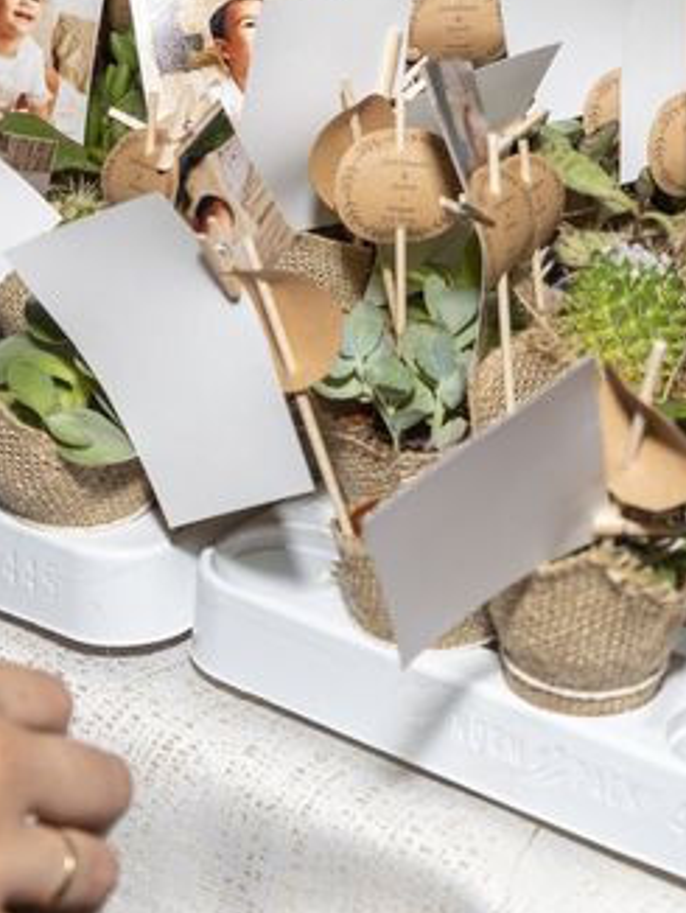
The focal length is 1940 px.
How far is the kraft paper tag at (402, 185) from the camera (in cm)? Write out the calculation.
Opposite edges: (333, 187), (456, 187)
Physical size ≈ 5.2 cm
Apparent size = 456 − 333 = 123 px
Depth = focal length × physical size / apparent size = 1940 × 5.2 / 123 = 82.0 cm
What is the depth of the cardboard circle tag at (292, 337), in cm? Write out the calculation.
Opposite edges: (258, 269), (304, 393)
Physical size ≈ 5.4 cm
Apparent size = √((304 − 258)² + (393 − 269)²) = 132 px
Depth = focal length × physical size / apparent size = 1940 × 5.4 / 132 = 79.4 cm
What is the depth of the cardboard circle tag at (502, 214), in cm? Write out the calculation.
Opposite edges: (484, 165), (507, 275)
Physical size ≈ 4.7 cm
Apparent size = √((507 − 484)² + (275 − 165)²) = 112 px
Depth = focal length × physical size / apparent size = 1940 × 4.7 / 112 = 81.4 cm
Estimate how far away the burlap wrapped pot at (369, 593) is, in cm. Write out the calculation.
Opposite edges: (334, 546), (490, 639)
Physical size ≈ 7.3 cm
Apparent size = √((490 − 334)² + (639 − 546)²) = 182 px
Depth = focal length × physical size / apparent size = 1940 × 7.3 / 182 = 77.8 cm
